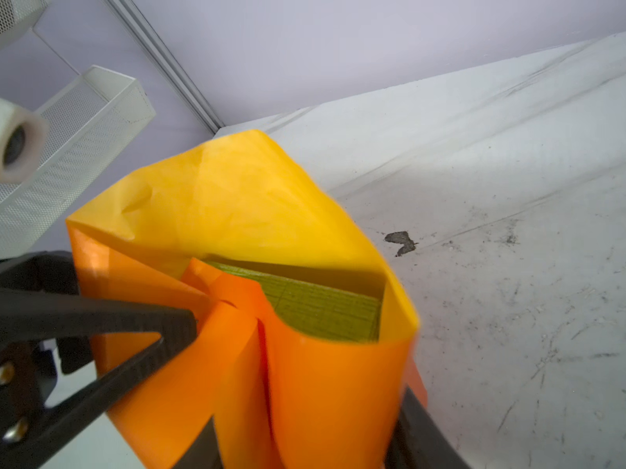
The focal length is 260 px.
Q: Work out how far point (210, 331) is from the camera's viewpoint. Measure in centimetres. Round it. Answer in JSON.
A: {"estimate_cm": 13}
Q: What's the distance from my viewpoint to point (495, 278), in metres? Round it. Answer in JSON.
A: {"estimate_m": 0.21}
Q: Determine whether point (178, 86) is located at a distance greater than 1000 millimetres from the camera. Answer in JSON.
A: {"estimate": false}
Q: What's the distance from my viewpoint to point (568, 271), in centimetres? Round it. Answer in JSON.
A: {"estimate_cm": 19}
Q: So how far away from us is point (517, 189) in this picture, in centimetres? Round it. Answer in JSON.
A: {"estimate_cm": 24}
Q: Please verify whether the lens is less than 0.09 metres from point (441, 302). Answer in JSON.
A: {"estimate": false}
